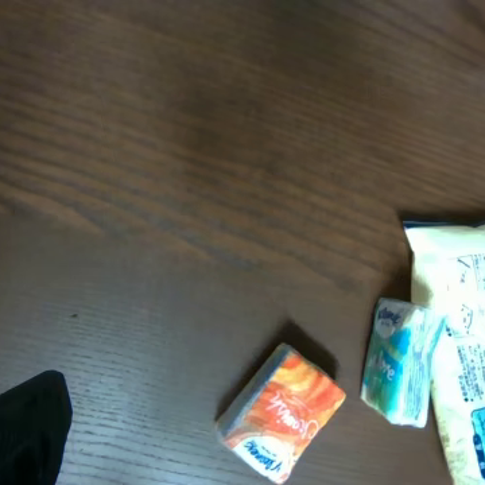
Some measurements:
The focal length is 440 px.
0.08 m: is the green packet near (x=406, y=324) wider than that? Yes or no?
no
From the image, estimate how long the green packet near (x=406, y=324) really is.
~0.072 m
